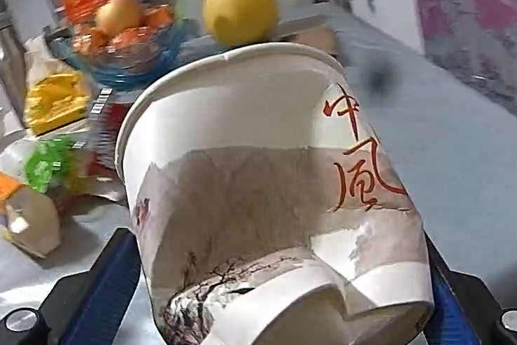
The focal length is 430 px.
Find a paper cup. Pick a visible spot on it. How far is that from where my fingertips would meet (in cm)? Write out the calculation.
Where the fingertips would meet: at (277, 242), depth ≈ 12.9 cm
Paper cup: at (278, 232), depth ≈ 9.8 cm
Ahead = object depth − fingertip depth = 9.8 − 12.9 = -3.1 cm
Right of the fingertips ≈ 0.0 cm
Down from the fingertips ≈ -1.1 cm
Total distance = √(ahead² + right² + down²) = √((-3.1)² + 0.0² + (-1.1)²) = 3.3 cm
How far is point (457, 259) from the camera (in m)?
0.192
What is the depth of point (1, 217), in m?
0.298
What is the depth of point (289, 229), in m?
0.099
